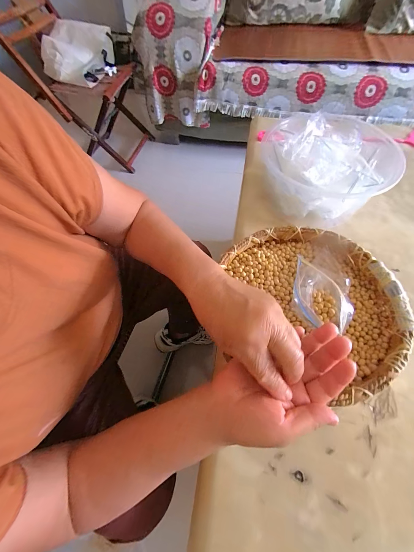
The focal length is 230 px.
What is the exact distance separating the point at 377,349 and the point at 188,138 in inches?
57.83

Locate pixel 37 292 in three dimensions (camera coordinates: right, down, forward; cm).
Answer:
(-17.3, 1.7, 23.0)

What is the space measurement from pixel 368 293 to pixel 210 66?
3.854ft

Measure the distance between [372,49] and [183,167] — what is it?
1.12 metres

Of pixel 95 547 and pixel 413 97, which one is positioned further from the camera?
pixel 413 97

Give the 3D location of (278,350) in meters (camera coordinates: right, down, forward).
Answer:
(0.060, 0.063, 0.189)

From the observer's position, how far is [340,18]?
1123mm

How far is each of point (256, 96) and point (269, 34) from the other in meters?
0.55

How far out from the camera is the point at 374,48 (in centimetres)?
113.9

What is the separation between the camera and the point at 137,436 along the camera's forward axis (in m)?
0.25

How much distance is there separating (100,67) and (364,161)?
1.24m

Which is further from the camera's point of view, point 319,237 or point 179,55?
point 179,55

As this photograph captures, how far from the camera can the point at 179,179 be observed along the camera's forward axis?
142.7 centimetres

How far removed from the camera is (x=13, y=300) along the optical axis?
0.696 feet

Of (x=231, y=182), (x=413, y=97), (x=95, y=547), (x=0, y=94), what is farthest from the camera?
(x=231, y=182)

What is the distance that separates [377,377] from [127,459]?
10.92 inches

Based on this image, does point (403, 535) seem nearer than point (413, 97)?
Yes

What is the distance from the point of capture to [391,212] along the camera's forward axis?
438 mm

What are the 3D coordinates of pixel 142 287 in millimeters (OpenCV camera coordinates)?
(-149, 27, 517)

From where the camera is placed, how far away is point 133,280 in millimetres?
508

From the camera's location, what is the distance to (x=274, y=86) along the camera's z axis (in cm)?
99.8

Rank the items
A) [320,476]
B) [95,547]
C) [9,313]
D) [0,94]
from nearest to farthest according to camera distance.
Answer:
[0,94]
[9,313]
[320,476]
[95,547]

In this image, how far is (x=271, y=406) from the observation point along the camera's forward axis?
19.8cm
